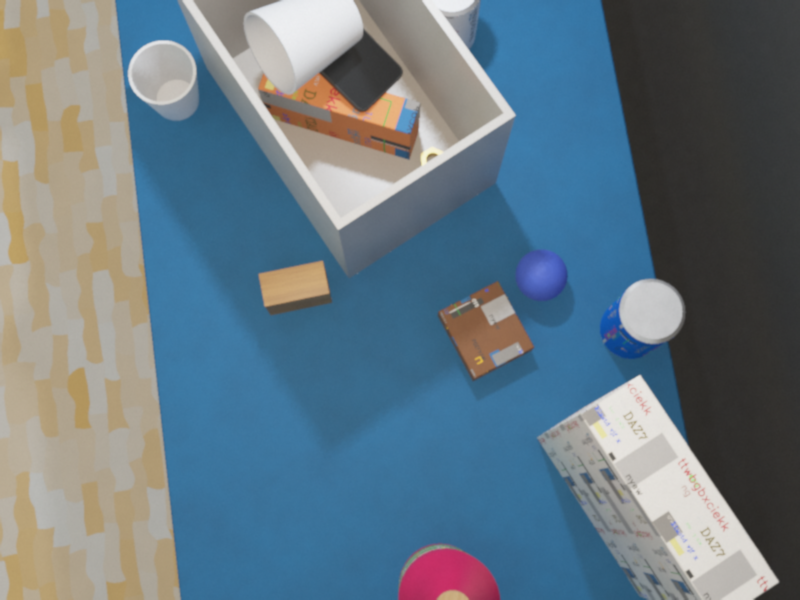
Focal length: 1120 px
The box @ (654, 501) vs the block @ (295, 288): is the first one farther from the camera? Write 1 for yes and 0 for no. 0
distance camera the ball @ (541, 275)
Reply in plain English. The camera is 47.0 inches from the ball @ (541, 275).
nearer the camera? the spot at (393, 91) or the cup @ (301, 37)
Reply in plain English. The cup @ (301, 37) is nearer.
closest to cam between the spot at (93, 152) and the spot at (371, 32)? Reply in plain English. The spot at (371, 32) is in front.
